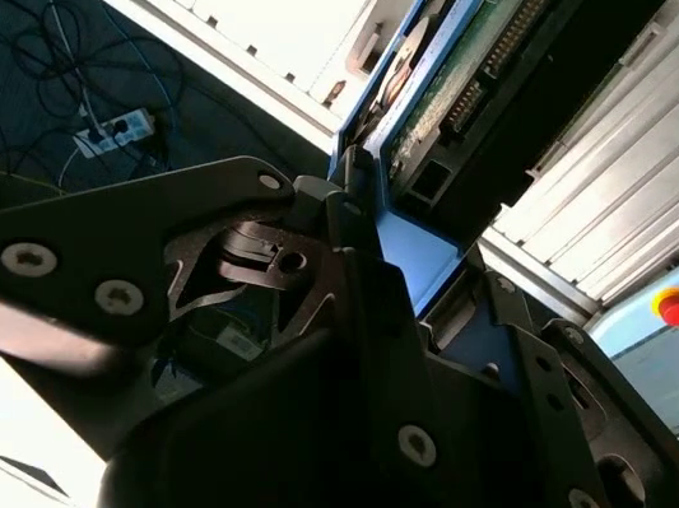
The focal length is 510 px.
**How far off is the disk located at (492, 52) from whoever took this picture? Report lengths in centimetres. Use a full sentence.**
In this image, the depth of the disk located at (492, 52) is roughly 11.5 centimetres.

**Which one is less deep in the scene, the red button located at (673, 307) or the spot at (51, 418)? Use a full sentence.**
When the red button located at (673, 307) and the spot at (51, 418) are compared by distance to the camera, the closer is the spot at (51, 418).

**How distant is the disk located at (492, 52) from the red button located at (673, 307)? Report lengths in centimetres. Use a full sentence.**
In the real scene, the red button located at (673, 307) and the disk located at (492, 52) are separated by 46.4 centimetres, point to point.

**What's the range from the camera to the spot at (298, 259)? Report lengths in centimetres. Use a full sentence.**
The range from the camera to the spot at (298, 259) is 11.2 centimetres.

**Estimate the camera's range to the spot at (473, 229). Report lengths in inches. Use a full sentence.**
The spot at (473, 229) lies at roughly 5.1 inches from the camera.

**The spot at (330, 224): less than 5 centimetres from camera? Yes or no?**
No

